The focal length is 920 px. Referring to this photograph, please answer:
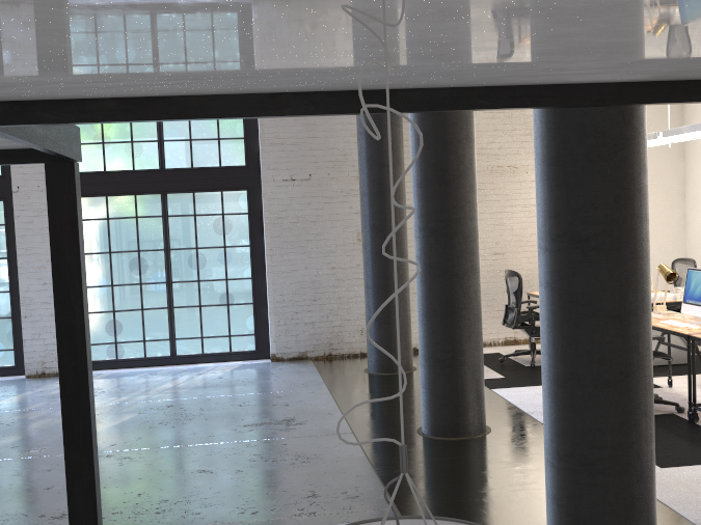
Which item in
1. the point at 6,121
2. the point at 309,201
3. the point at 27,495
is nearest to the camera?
the point at 6,121

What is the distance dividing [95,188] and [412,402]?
5.20 m

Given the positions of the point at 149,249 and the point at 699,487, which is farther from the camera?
the point at 149,249

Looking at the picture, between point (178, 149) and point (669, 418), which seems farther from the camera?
point (178, 149)

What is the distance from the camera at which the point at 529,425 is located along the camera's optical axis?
7676 millimetres

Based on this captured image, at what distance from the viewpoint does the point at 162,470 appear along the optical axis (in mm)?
6822

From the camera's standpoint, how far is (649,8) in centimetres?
213

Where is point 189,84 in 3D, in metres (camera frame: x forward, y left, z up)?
(2.98, 0.52, 0.57)

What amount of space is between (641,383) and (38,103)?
291 centimetres

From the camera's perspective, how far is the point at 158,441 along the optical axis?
304 inches

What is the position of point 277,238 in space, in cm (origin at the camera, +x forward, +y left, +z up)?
(1162, 92, 31)

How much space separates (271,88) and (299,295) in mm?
8599

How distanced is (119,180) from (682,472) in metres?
7.86

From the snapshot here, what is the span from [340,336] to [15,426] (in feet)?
14.6

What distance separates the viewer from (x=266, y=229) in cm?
1160

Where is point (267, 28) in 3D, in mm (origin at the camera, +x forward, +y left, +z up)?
(2149, 193, 545)

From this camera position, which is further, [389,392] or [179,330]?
[179,330]

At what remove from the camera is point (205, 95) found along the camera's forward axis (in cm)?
324

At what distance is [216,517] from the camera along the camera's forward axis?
18.7 feet

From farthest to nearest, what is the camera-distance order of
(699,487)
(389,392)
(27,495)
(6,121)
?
(389,392) → (27,495) → (699,487) → (6,121)

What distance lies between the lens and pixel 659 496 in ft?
18.7

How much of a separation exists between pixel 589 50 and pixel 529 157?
948 centimetres

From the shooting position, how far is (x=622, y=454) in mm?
4282
